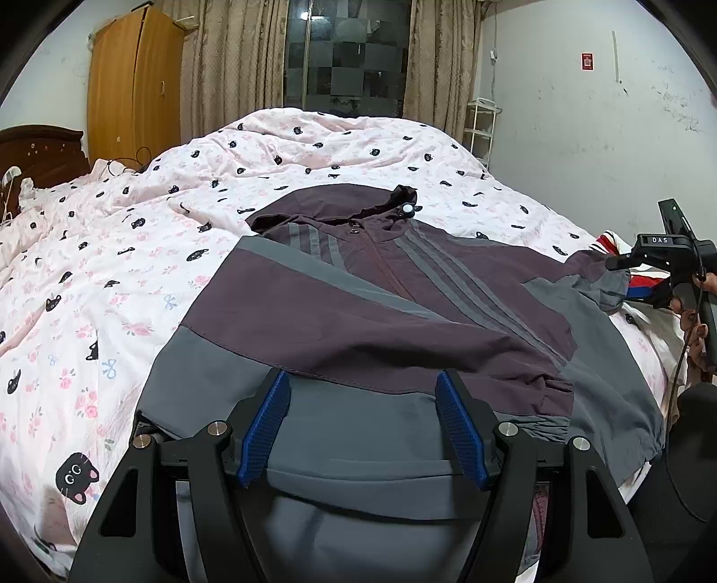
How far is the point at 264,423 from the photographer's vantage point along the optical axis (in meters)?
0.081

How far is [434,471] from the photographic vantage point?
0.093 meters

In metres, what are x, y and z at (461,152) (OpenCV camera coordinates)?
(0.363, -0.529, 0.812)

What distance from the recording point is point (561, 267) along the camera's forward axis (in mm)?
260

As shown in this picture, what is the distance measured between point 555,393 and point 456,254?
196mm

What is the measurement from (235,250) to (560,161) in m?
1.782

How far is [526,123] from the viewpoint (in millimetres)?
1315

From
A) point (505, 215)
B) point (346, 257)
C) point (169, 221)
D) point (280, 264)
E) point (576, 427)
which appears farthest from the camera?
point (505, 215)

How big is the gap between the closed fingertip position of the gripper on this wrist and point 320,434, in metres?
0.038

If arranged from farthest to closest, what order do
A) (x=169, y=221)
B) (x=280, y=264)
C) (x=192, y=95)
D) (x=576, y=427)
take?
(x=192, y=95) > (x=169, y=221) > (x=280, y=264) > (x=576, y=427)

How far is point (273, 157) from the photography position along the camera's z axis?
28.79 inches

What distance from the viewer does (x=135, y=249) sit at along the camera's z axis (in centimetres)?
32.0

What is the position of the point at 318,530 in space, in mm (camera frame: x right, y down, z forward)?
(-16, 91, 81)

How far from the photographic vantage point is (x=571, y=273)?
0.793ft

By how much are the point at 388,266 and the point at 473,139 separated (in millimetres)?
2132

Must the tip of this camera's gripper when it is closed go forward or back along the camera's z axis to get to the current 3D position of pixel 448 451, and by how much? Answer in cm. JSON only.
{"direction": "back", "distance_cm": 3.3}

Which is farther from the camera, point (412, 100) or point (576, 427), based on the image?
point (412, 100)

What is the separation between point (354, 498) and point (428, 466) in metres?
0.032

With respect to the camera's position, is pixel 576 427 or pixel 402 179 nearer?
pixel 576 427

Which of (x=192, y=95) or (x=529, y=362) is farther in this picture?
(x=192, y=95)

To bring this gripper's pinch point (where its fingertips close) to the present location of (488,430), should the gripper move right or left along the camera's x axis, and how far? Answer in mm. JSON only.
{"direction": "right", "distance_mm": 40}

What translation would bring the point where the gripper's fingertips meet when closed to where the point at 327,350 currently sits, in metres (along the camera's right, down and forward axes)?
(-0.015, -0.012, 0.001)

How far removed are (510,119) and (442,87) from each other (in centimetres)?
58.3

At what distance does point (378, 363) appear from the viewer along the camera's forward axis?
0.133 meters

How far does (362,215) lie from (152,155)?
5.829 feet

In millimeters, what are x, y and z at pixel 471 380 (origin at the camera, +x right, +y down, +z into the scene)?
(57, 39, 127)

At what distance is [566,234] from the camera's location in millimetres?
446
